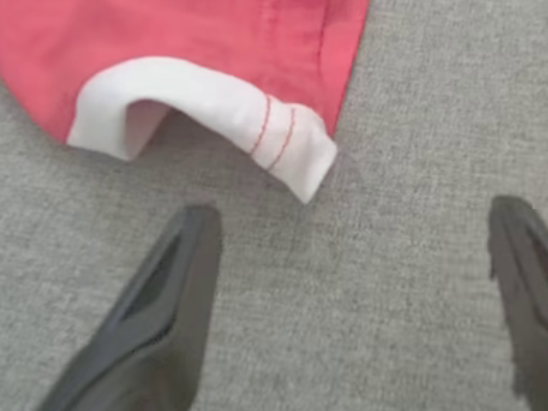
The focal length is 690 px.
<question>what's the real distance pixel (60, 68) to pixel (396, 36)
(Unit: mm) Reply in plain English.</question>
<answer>I get 92 mm.</answer>
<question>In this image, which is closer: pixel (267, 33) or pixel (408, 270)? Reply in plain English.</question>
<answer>Pretty sure it's pixel (408, 270).</answer>
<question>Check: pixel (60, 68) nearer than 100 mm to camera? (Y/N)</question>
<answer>N.</answer>
